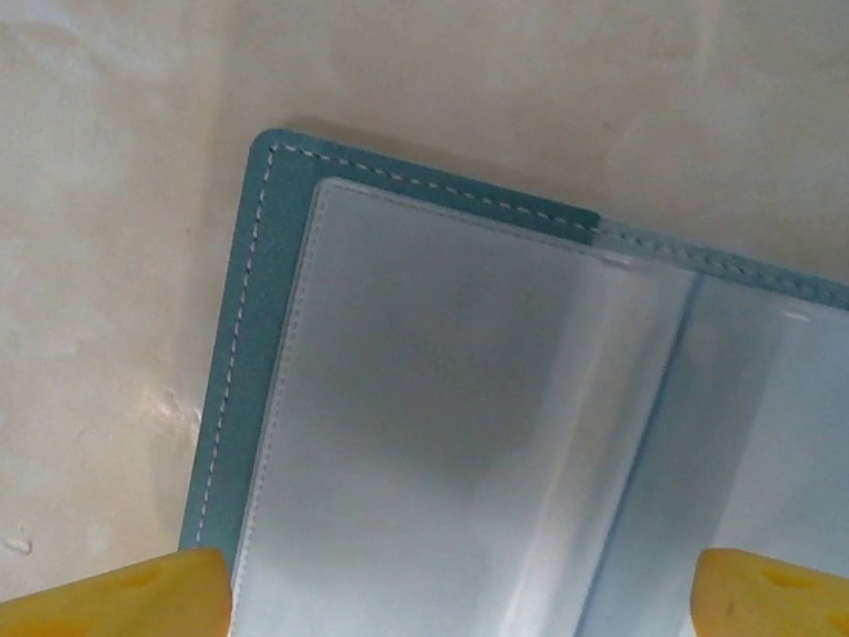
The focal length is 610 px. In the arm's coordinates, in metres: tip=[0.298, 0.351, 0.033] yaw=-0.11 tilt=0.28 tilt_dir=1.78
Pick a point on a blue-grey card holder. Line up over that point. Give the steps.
Blue-grey card holder: pixel (429, 439)
Where the gripper would land: (469, 534)
Offset right in the picture ≈ -0.007 m
Offset up in the picture ≈ 0.017 m
Picture right, in the arm's axes = (cos(yaw), sin(yaw)) = (cos(-0.11), sin(-0.11)) = (0.994, -0.110)
Picture up, in the arm's axes = (-sin(yaw), cos(yaw)) = (0.110, 0.994)
Move = offset right · picture right + offset up · picture up = -0.007 · (0.994, -0.110) + 0.017 · (0.110, 0.994) = (-0.005, 0.018) m
New position = tip + move = (0.298, 0.351) + (-0.005, 0.018) = (0.293, 0.369) m
Length of the move = √((-0.005)² + 0.018²) = 0.019 m
Lined up before the move (within 0.02 m)? 0.019 < 0.02, so yes
